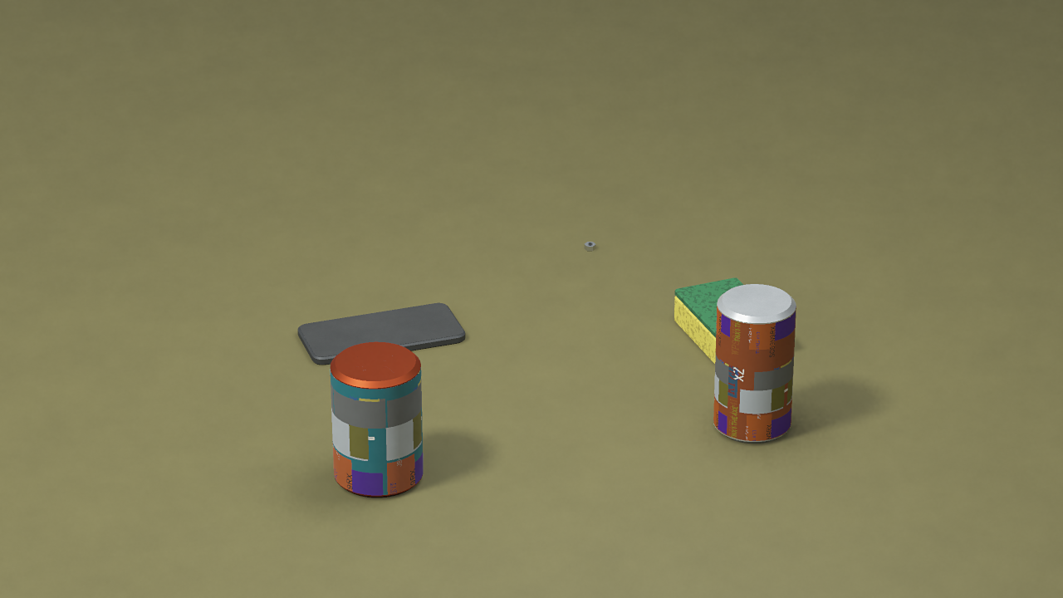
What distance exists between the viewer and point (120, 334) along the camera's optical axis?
283.1 centimetres

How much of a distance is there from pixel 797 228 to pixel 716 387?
0.397 m

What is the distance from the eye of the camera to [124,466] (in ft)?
8.622

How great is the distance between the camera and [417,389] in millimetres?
2556

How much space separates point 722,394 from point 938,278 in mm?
364

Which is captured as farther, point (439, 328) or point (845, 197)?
point (845, 197)

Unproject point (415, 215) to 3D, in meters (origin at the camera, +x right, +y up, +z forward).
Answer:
(-0.112, 0.081, 3.041)

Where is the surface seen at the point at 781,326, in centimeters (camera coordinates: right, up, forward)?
(20.7, -2.3, 260.9)

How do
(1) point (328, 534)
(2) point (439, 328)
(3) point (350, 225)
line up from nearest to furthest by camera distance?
(1) point (328, 534), (2) point (439, 328), (3) point (350, 225)

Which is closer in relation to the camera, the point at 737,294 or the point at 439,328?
the point at 737,294

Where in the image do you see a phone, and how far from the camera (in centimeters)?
(383,327), 282.4 centimeters

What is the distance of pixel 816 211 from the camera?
3048mm

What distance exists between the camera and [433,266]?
9.670ft

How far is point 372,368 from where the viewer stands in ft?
8.367

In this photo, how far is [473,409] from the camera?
2710 millimetres

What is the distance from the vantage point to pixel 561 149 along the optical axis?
3173mm

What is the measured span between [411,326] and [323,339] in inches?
3.19

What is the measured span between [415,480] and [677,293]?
1.195 feet
